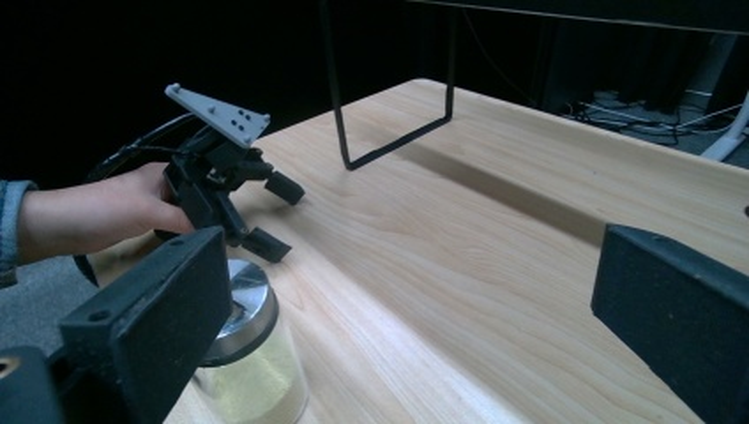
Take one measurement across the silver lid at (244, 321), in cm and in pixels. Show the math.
Physical span ~ 4.7 cm
Edges: (234, 361), (258, 267)
Apparent span = sqrt((258 - 234)**2 + (361 - 267)**2) = 97 px
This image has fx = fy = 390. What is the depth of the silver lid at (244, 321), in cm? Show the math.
Depth = focal length * physical span / apparent span = 390 * 4.7 / 97 = 18.9 cm
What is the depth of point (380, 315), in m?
0.295
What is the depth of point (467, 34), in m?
1.455
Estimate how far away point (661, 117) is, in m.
1.863
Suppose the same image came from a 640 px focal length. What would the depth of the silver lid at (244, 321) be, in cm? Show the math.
Depth = focal length * physical span / apparent span = 640 * 4.7 / 97 = 31.0 cm
